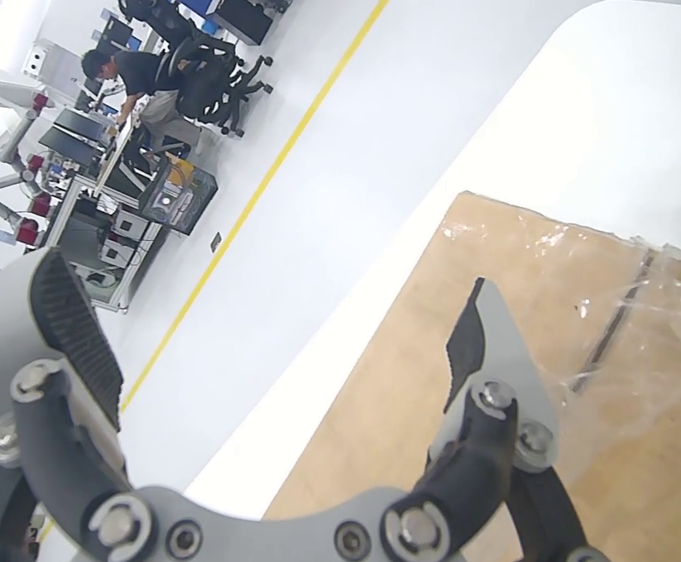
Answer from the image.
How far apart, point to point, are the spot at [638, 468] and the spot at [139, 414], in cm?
271.1 centimeters.
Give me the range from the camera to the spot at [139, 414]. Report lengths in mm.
2377 millimeters.
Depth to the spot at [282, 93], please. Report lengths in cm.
247.2 centimeters.
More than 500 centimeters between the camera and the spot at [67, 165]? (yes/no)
No.
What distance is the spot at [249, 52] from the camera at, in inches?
127.3 inches.
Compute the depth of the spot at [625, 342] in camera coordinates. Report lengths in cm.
20.5 centimeters.
